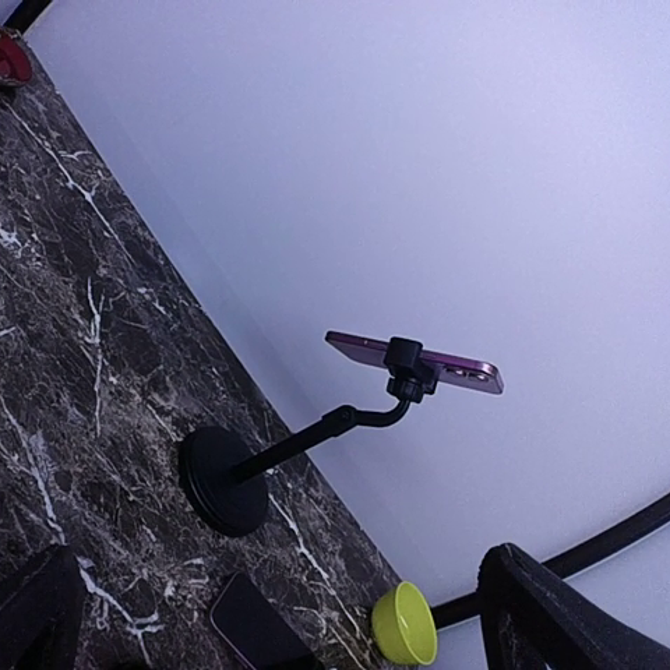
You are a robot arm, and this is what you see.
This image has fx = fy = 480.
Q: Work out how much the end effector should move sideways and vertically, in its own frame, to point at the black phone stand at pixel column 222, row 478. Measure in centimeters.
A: left: 5.3, then down: 21.3
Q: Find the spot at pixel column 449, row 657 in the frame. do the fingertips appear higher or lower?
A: higher
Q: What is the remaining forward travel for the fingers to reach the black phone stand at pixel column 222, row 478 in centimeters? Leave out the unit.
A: 26.5
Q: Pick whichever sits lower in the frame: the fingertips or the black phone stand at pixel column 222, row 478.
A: the fingertips
